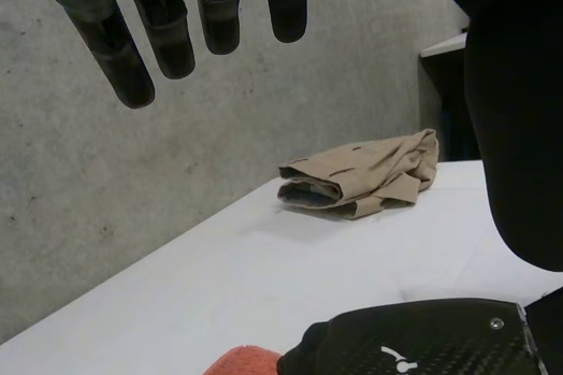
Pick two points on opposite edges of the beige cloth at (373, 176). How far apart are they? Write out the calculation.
Physical size ≈ 27.4 cm
Edge pixels: (278, 195), (435, 164)
Size in pixels = √((435 − 278)² + (195 − 164)²) = 160 px
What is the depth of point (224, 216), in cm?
83.7
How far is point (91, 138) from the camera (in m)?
0.679
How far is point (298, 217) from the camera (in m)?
0.712
